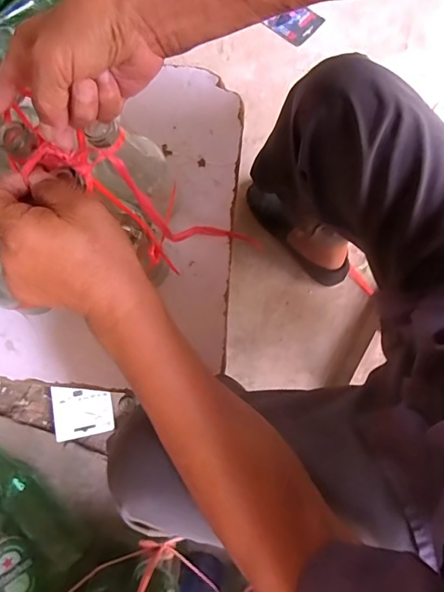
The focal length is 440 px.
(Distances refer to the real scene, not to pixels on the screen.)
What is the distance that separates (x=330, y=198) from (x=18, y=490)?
2.201ft

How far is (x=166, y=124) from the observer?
1.923 feet

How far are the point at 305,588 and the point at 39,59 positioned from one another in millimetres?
360

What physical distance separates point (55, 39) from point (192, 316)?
373 millimetres

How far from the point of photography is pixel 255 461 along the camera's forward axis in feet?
1.04

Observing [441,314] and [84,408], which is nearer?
[441,314]

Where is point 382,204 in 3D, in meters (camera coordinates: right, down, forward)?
(0.165, -0.096, 0.443)

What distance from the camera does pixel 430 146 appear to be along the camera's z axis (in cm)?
40.3

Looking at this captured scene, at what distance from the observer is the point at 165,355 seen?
0.31m

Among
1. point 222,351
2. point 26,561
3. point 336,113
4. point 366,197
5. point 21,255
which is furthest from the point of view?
point 26,561

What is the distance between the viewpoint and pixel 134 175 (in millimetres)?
412

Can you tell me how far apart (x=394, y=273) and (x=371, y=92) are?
193 millimetres

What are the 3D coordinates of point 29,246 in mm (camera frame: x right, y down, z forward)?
(-119, -32, 268)

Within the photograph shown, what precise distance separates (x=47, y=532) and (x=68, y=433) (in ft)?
0.47

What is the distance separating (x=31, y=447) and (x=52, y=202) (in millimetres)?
630

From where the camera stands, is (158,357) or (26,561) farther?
(26,561)

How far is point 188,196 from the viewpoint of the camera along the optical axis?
580mm

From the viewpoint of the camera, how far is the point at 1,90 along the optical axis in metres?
0.32

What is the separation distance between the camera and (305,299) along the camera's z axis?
844mm

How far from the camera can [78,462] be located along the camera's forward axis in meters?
0.79

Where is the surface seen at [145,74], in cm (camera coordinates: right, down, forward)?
(-5.3, -15.4, 28.5)

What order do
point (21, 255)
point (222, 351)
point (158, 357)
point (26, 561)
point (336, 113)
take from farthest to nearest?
point (26, 561) → point (222, 351) → point (336, 113) → point (158, 357) → point (21, 255)

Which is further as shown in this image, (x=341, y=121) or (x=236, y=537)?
(x=341, y=121)
